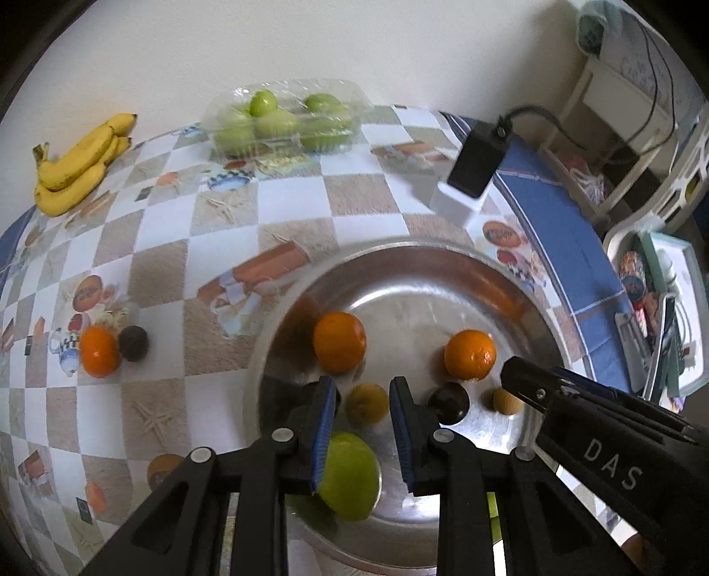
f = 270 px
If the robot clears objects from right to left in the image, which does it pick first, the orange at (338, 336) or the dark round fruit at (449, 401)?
the dark round fruit
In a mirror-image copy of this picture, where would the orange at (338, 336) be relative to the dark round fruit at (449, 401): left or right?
right
